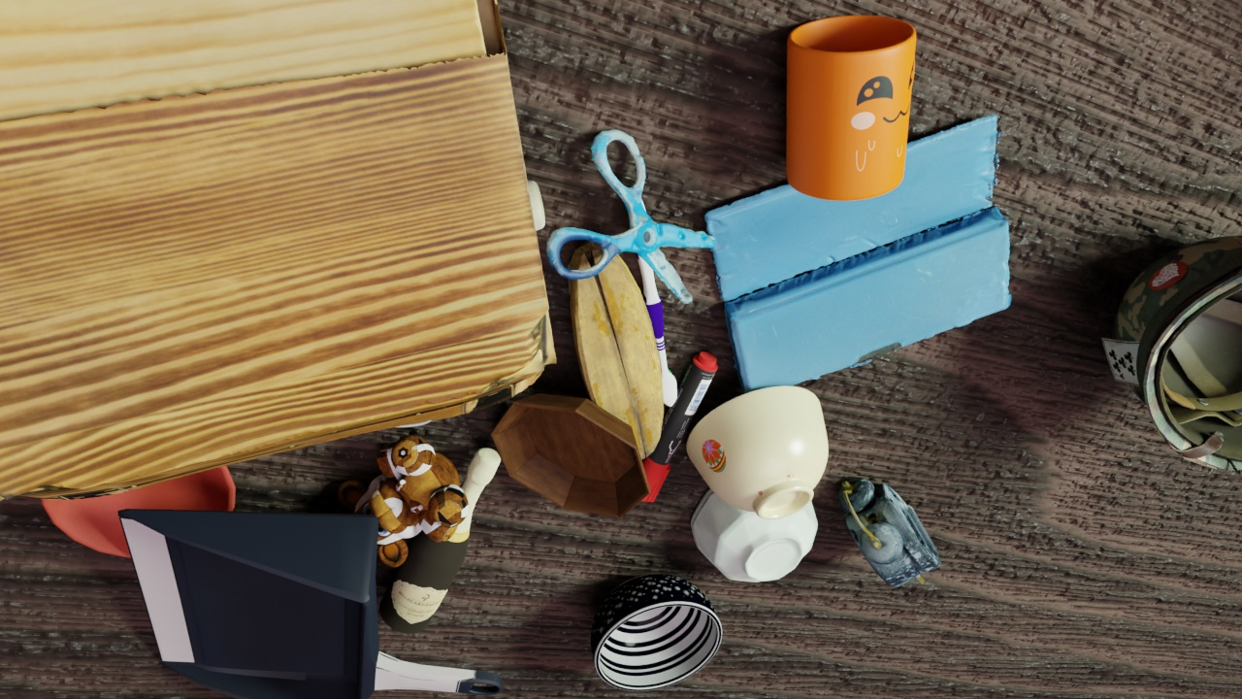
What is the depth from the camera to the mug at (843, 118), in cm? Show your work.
Edge pixels: (851, 15), (851, 200)
True size parallel to the image plane ~ 12.2 cm
Size in the image = 200 - 15 = 185 px
Focal length ~ 890 px
Depth = focal length * true size / size in the image = 890 * 12.2 / 185 = 58.7 cm
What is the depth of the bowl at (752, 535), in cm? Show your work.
Edge pixels: (692, 531), (817, 531)
True size parallel to the image plane ~ 11.4 cm
Size in the image = 817 - 692 = 125 px
Depth = focal length * true size / size in the image = 890 * 11.4 / 125 = 81.2 cm
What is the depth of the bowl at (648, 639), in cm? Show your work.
Edge pixels: (591, 632), (722, 632)
True size parallel to the image plane ~ 12.2 cm
Size in the image = 722 - 591 = 131 px
Depth = focal length * true size / size in the image = 890 * 12.2 / 131 = 82.9 cm
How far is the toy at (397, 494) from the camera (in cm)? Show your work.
Edge pixels: (356, 512), (443, 455)
True size parallel to the image plane ~ 8.0 cm
Size in the image = sqrt((443 - 356)**2 + (512 - 455)**2) = 104 px
Depth = focal length * true size / size in the image = 890 * 8.0 / 104 = 68.5 cm
